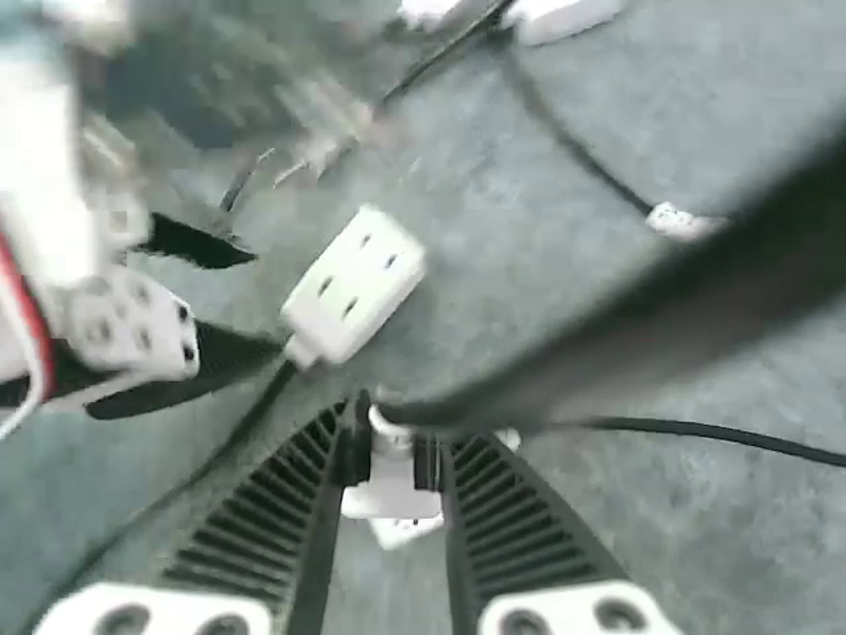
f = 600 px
[request] So how long's the socket? Measure in centimeters.
[reply] 6.5
[request] From the camera, how far is the socket? Measure in centimeters.
[reply] 21.9
[request] What gripper opening do I need for the socket? Measure in centimeters.
[reply] 3.4
[request] Give the depth of the white two-prong plug relative to the camera. Measure in centimeters.
[reply] 12.6
[request] In three-dimensional space, how far apart are the socket at (354, 285) and the white two-prong plug at (389, 492)? Measure in centimeters.
[reply] 10.5
